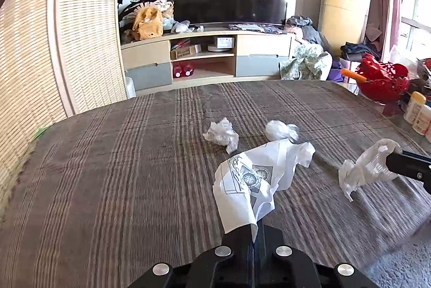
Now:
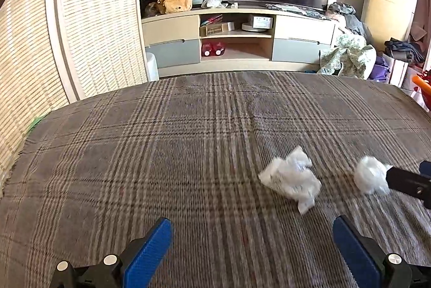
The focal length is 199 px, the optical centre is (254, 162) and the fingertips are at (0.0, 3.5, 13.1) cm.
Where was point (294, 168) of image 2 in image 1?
[221, 126]
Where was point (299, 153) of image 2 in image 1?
[225, 121]
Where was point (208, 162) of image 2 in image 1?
[176, 136]
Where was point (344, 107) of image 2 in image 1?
[273, 100]
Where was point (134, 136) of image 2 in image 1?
[129, 128]
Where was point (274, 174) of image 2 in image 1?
[210, 131]
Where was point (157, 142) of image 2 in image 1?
[145, 130]
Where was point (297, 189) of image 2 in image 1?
[223, 137]
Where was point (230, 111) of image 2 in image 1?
[190, 110]
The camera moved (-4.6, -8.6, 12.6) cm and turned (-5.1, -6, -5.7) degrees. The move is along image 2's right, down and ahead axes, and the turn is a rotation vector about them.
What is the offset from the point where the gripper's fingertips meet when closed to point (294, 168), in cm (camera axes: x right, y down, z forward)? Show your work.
Match in image 1: (221, 126)
Lens distortion: small
Without the rotation = (221, 126) rotated by (5.1, 6, 5.7) degrees = (246, 106)
Shift in y = 106 - 168 = -62 px
Pixels from centre = 106 - 162 = -56 px
Depth = (focal length * move down - pixels from centre * move ahead) / shift = (199 * (-8.6) - (-56) * 12.6) / (-62) = (-1711.4 - (-705.6)) / (-62) = -1005.8 / (-62) = 16.2 cm
Right of the camera = (x - centre x) * depth / focal length = (294 - 254) * 16.2 / 199 = 3.3 cm
Down from the camera = (y - centre y) * depth / focal length = (168 - 162) * 16.2 / 199 = 0.5 cm
From the fingertips = (right, down, depth) - fingertips = (3.3, 0.5, 16.2) - (0.0, 3.5, 13.1) = (3.3, -3.0, 3.1) cm
Between the fingers? no
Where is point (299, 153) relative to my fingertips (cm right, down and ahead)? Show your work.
Match in image 1: (225, 121)
Lens distortion: small
Without the rotation = (225, 121) rotated by (5.1, 6, 5.7) degrees = (251, 101)
Shift in y = 101 - 153 = -52 px
Pixels from centre = 101 - 162 = -61 px
Depth = (focal length * move down - pixels from centre * move ahead) / shift = (199 * (-8.6) - (-61) * 12.6) / (-52) = (-1711.4 - (-768.6)) / (-52) = -942.8 / (-52) = 18.1 cm
Right of the camera = (x - centre x) * depth / focal length = (299 - 254) * 18.1 / 199 = 4.1 cm
Down from the camera = (y - centre y) * depth / focal length = (153 - 162) * 18.1 / 199 = -0.8 cm
From the fingertips = (right, down, depth) - fingertips = (4.1, -0.8, 18.1) - (0.0, 3.5, 13.1) = (4.1, -4.3, 5.0) cm
Between the fingers? no
